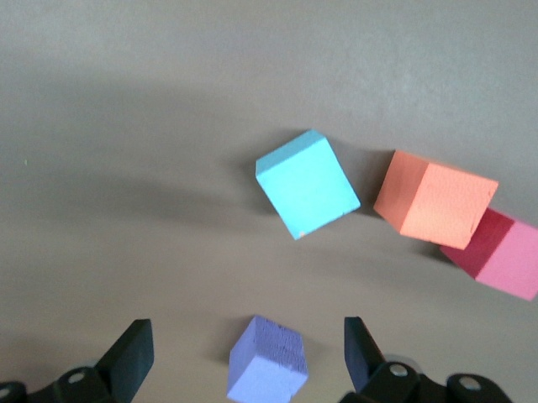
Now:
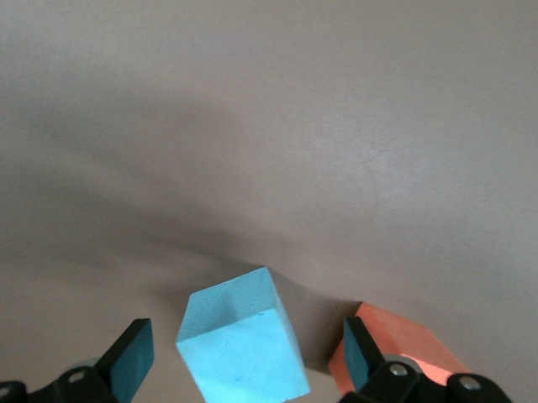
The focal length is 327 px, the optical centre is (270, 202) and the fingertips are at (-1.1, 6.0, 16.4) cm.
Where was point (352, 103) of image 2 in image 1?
out of view
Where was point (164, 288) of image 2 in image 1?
[235, 157]
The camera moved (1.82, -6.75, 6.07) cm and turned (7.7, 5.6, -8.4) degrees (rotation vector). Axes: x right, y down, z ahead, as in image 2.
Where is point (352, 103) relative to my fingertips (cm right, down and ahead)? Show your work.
In image 1: out of view, so can't triangulate
Depth ≈ 21.4 cm
Right of the camera = (x - centre x) · depth / focal length = (352 - 270) · 21.4 / 327 = 5.4 cm
Down from the camera = (y - centre y) · depth / focal length = (103 - 202) · 21.4 / 327 = -6.5 cm
Offset = (right, down, depth) - fingertips = (5.4, -6.5, 21.4) - (-1.1, 6.0, 16.4) = (6.5, -12.5, 5.0) cm
Between the fingers? no
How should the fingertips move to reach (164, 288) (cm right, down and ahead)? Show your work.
In image 1: (235, 157)
Lens distortion: small
Corrected for the turn = (235, 157) rotated by (-7.7, -5.6, 8.4) degrees = (207, 194)
Disparity in y = 194 - 288 = -94 px
Pixels from centre = 194 - 202 = -8 px
Depth = (focal length · move down - pixels from centre · move ahead) / disparity = (327 · (-6.75) - (-8) · 6.07) / (-94) = (-2207.25 - (-48.56)) / (-94) = -2158.69 / (-94) = 23.0 cm
Right of the camera ≈ -7.6 cm
Down from the camera ≈ 6.1 cm
Offset = (right, down, depth) - fingertips = (-7.6, 6.1, 23.0) - (-1.1, 6.0, 16.4) = (-6.5, 0.1, 6.6) cm
Between the fingers? no
